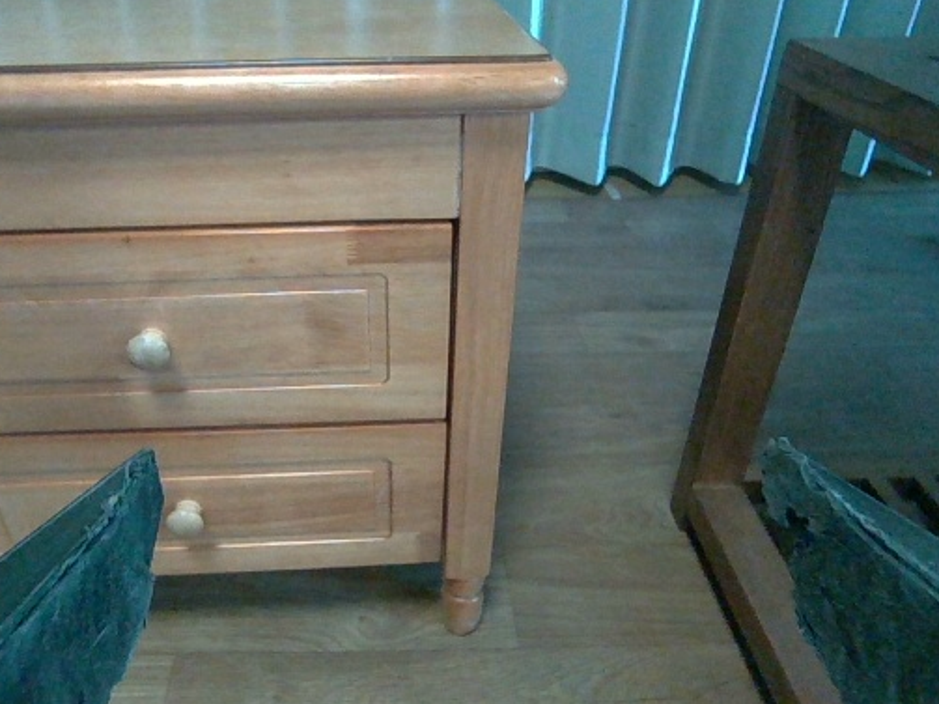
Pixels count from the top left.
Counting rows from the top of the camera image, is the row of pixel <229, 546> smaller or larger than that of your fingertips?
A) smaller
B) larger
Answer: B)
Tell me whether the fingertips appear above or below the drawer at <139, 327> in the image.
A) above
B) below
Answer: B)
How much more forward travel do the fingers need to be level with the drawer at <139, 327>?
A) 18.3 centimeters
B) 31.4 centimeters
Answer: B)
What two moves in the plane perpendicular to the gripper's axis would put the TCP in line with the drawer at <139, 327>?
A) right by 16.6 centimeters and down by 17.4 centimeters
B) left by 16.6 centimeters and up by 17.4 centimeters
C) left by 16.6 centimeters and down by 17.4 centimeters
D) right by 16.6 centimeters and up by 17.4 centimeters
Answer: C)
